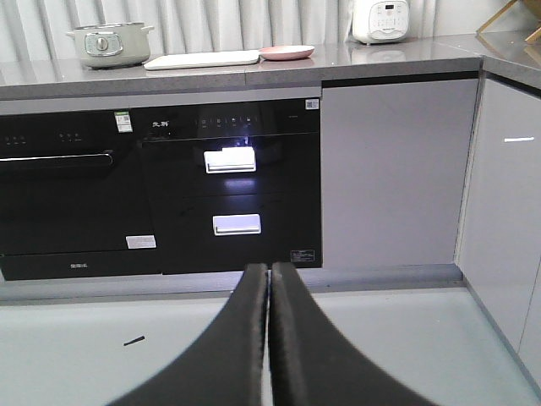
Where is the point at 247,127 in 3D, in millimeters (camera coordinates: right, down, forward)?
(-68, -199, 1308)

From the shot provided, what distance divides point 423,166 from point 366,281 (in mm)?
486

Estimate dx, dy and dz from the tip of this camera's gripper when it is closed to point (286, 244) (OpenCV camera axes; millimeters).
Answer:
(64, 160, 1369)

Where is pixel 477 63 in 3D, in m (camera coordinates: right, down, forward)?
(0.587, -0.361, 1.187)

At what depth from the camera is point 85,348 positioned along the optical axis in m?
1.395

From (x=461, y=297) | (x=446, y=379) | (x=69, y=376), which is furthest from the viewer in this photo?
(x=461, y=297)

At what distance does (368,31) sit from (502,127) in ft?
2.211

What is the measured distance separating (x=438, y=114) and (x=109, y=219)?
1128 mm

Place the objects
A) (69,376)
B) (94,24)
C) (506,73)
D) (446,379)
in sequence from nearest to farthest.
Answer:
(506,73) → (446,379) → (69,376) → (94,24)

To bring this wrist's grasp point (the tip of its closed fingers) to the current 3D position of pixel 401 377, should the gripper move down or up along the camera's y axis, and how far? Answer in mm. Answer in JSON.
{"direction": "down", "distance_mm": 500}

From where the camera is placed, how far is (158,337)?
55.89 inches

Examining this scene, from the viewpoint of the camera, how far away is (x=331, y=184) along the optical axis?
1.383 meters

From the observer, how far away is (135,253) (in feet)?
4.979

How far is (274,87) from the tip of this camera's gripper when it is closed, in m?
1.180

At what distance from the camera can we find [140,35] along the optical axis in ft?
4.771

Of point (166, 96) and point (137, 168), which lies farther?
point (137, 168)

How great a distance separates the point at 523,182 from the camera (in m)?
1.023

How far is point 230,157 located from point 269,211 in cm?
23.4

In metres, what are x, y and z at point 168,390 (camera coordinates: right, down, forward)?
(-0.014, 0.029, 0.061)

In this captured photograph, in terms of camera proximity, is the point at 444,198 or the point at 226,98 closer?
the point at 226,98

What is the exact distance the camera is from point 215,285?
5.196 ft

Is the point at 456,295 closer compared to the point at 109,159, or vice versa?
the point at 109,159

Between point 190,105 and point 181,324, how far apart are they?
75.5 centimetres

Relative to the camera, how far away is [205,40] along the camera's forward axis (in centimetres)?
178.6

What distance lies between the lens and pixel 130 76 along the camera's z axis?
1.273 m

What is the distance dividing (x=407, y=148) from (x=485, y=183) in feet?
0.799

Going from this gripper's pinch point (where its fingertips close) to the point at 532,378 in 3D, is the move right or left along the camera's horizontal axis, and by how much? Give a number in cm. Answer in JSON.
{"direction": "right", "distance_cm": 64.7}
